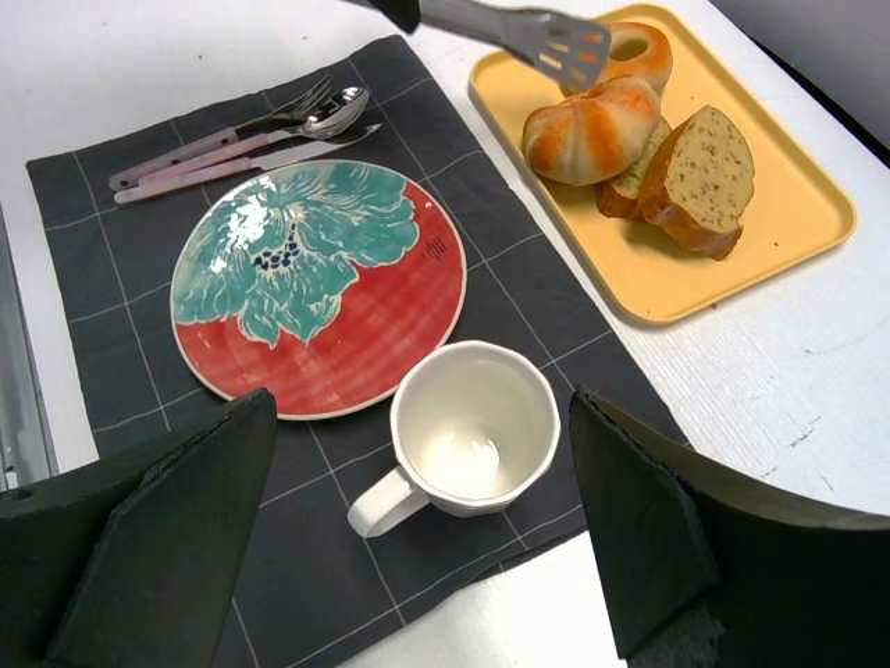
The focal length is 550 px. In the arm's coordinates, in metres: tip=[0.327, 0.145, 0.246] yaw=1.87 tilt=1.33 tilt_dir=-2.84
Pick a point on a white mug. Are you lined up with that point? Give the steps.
White mug: at (474, 416)
Where the gripper would land if lowered vertically: (430, 486)
Error right in the picture ≈ 0.025 m
Error up in the picture ≈ 0.053 m
Picture right, in the arm's axes = (cos(yaw), sin(yaw)) = (cos(1.87), sin(1.87)) = (-0.295, 0.956)
Picture up, in the arm's axes = (-sin(yaw), cos(yaw)) = (-0.956, -0.295)
Move = error right · picture right + error up · picture up = 0.025 · (-0.295, 0.956) + 0.053 · (-0.956, -0.295) = (-0.058, 0.008) m
Target = tip + move = (0.327, 0.145) + (-0.058, 0.008) = (0.269, 0.153) m
Length of the move = √((-0.058)² + 0.008²) = 0.059 m
Lined up (within 0.02 m)? 0.059 ≥ 0.02, so no
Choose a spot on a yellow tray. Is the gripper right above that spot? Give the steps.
Yellow tray: at (798, 215)
Where the gripper would land if lowered vertically: (430, 486)
Error right in the picture ≈ 0.297 m
Error up in the picture ≈ 0.239 m
Picture right, in the arm's axes = (cos(yaw), sin(yaw)) = (cos(1.87), sin(1.87)) = (-0.295, 0.956)
Picture up, in the arm's axes = (-sin(yaw), cos(yaw)) = (-0.956, -0.295)
Move = error right · picture right + error up · picture up = 0.297 · (-0.295, 0.956) + 0.239 · (-0.956, -0.295) = (-0.316, 0.213) m
Target = tip + move = (0.327, 0.145) + (-0.316, 0.213) = (0.011, 0.358) m
Length of the move = √((-0.316)² + 0.213²) = 0.381 m
Lined up (within 0.02 m)? 0.381 ≥ 0.02, so no
